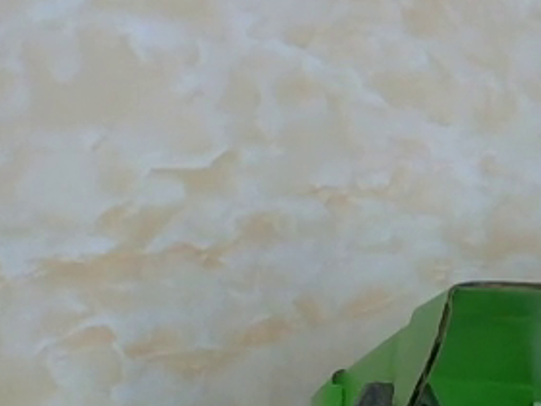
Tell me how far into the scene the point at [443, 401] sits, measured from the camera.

Depth: 21.5 cm.

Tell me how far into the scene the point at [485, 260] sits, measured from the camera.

Depth: 25.0 cm.

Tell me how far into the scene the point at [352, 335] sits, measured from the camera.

Depth: 23.2 cm.

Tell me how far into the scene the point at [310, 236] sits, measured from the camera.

Depth: 24.6 cm.

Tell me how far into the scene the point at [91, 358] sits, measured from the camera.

Depth: 22.3 cm.

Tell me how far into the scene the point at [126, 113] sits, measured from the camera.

Depth: 26.0 cm.

